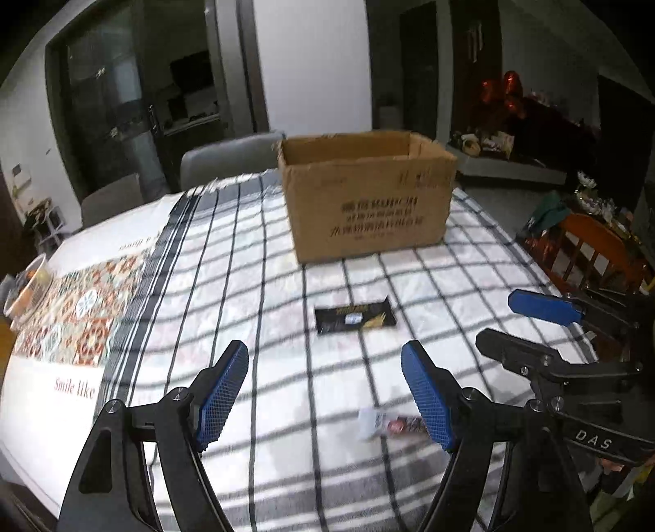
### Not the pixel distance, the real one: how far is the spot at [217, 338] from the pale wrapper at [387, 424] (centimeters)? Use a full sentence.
Measured in 3D, the distance from the spot at [217, 338] to the pale wrapper at [387, 424] is 21.5 cm.

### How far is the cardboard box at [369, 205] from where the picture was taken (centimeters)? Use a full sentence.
Relative to the camera, the cardboard box at [369, 205] sits at a depth of 30.3 cm.

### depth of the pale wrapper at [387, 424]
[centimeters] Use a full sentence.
The camera is separated from the pale wrapper at [387, 424] by 18.7 cm.

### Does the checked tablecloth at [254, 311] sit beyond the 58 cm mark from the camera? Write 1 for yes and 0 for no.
0

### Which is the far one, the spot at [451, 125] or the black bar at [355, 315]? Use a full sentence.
Comparing how far the spot at [451, 125] and the black bar at [355, 315] are from the camera, the farther is the spot at [451, 125].

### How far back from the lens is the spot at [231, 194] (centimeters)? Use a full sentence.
The z-distance from the camera to the spot at [231, 194] is 58.1 cm.

